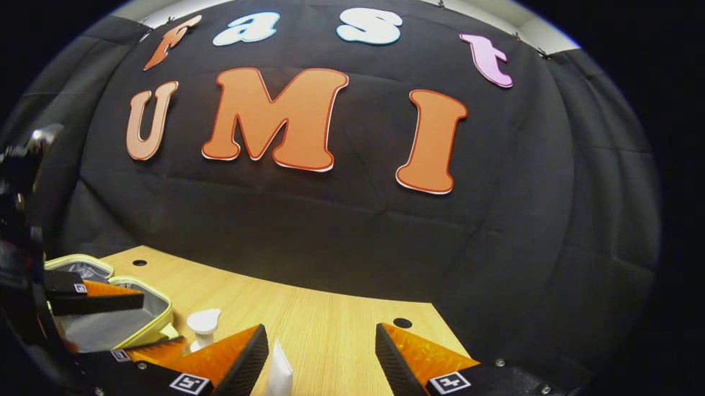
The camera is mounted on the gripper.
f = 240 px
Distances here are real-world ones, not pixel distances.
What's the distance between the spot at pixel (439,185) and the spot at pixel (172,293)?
around 29.5 in
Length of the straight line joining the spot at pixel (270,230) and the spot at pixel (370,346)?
around 16.0 in
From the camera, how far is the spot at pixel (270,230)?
around 21.9 in
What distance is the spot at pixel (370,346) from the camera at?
around 15.1 in
